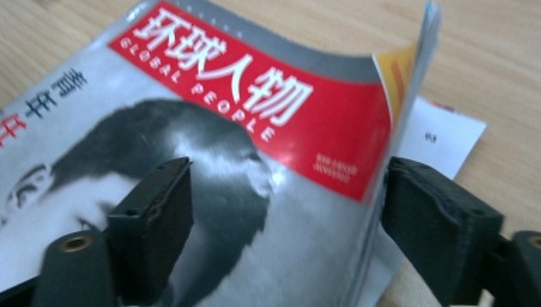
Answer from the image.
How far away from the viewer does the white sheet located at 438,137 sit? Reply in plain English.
Its depth is about 139 millimetres.
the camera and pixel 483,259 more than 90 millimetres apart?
Nope.
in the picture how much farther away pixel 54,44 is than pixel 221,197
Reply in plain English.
It's 68 millimetres deeper.
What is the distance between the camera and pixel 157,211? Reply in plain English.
That's 71 millimetres.
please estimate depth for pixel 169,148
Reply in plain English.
Roughly 149 millimetres from the viewpoint.
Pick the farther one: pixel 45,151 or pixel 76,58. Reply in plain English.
My answer is pixel 76,58.
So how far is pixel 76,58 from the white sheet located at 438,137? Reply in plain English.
Best guess: 208 millimetres.
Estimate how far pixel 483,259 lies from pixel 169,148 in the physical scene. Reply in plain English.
129 millimetres
